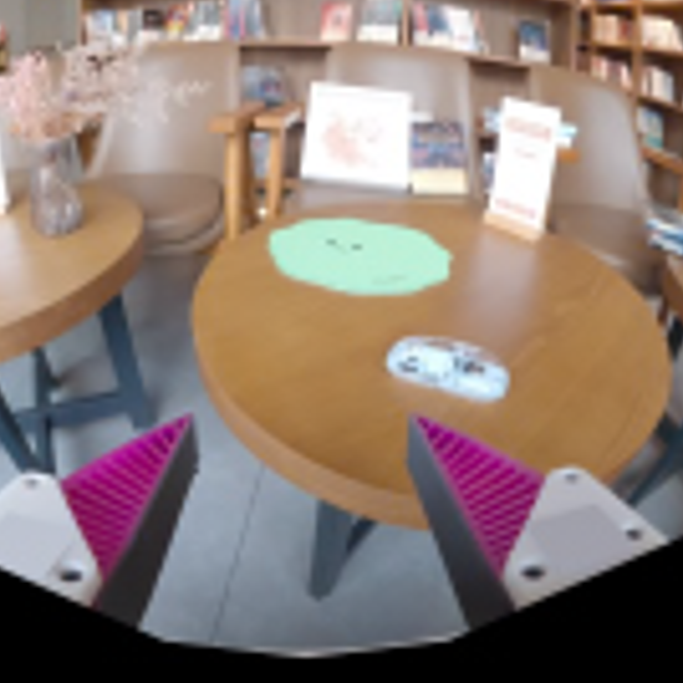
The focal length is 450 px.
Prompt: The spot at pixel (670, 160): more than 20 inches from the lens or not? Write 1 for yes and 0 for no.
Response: 1

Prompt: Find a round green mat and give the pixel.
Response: (364, 257)

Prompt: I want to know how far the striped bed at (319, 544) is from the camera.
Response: I don't see any striped bed in this image.

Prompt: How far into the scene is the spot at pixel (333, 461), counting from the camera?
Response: Estimated at 13.0 inches.

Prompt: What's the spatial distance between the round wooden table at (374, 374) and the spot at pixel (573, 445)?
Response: Roughly 7.7 inches in a straight line.

